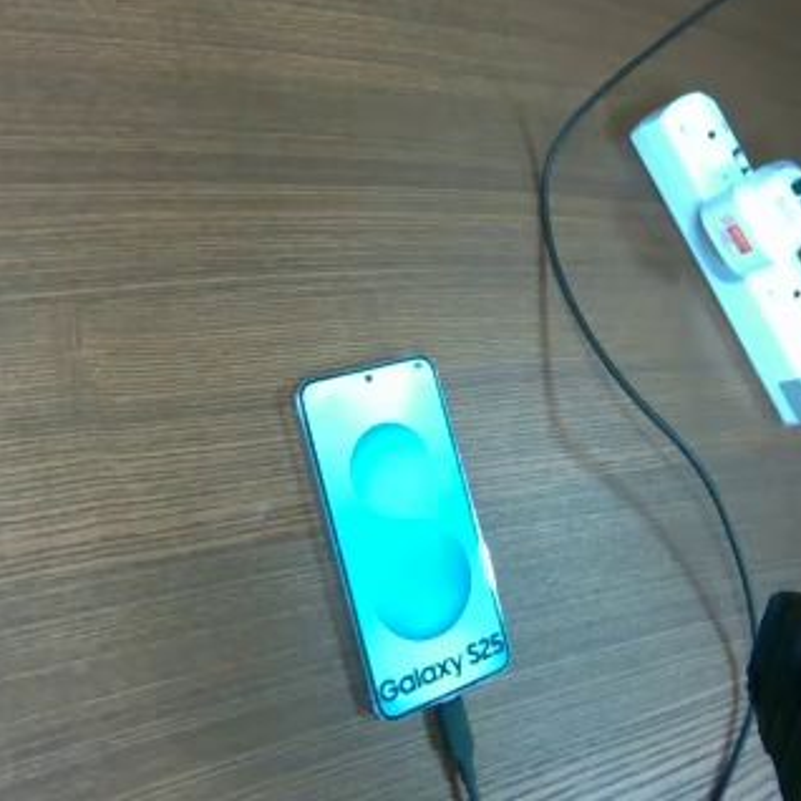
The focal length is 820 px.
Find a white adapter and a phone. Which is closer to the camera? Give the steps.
White adapter: pixel (746, 222), depth: about 43.9 cm
Phone: pixel (384, 449), depth: about 36.0 cm
Depths: 36.0 < 43.9
Answer: phone
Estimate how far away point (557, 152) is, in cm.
45.5
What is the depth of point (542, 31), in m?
0.469
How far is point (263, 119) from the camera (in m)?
0.376
